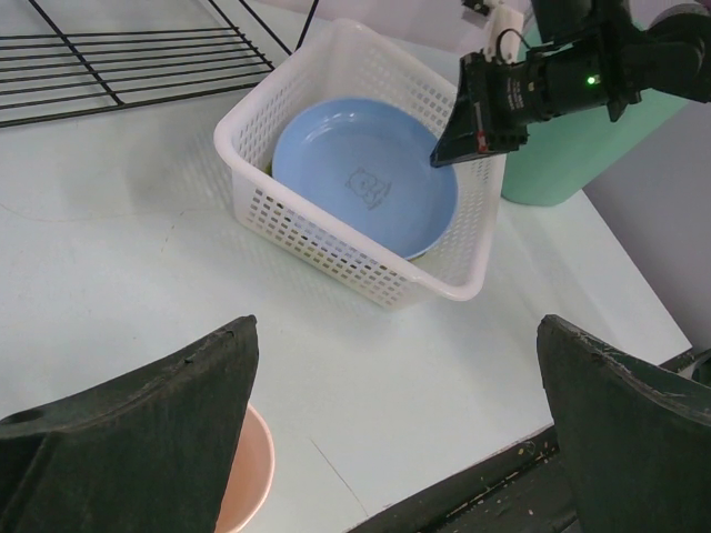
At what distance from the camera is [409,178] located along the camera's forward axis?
1.758ft

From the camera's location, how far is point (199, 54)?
59.7 cm

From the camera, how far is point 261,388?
15.72 inches

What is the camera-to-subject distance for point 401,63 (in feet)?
2.03

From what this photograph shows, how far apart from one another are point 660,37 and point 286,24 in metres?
0.54

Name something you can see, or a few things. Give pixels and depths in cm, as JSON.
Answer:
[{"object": "white basket", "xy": [327, 239], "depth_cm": 42.5}]

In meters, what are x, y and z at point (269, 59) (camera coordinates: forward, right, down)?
(0.655, -0.114, -0.279)

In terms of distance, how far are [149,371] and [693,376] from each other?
1.978 ft

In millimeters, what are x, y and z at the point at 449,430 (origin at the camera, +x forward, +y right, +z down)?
(454, 91, 158)

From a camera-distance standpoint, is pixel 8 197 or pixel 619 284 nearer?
pixel 8 197

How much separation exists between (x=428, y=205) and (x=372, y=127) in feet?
0.36

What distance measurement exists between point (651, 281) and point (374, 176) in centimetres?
62.4

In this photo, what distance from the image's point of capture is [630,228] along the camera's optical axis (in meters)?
0.86

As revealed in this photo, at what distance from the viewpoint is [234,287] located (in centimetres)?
44.1

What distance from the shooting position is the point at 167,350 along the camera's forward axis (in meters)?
0.38

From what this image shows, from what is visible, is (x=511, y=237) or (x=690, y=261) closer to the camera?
(x=511, y=237)

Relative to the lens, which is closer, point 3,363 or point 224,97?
point 3,363

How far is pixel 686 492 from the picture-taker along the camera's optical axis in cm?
6.7
